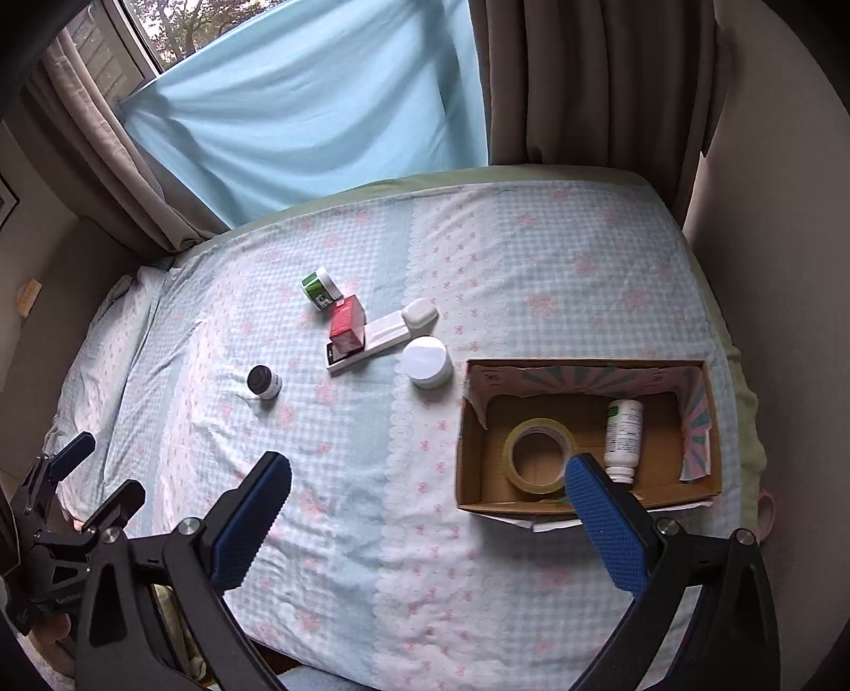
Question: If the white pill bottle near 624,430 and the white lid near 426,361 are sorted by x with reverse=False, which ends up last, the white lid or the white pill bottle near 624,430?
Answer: The white pill bottle.

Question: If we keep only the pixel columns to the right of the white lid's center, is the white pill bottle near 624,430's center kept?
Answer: Yes.

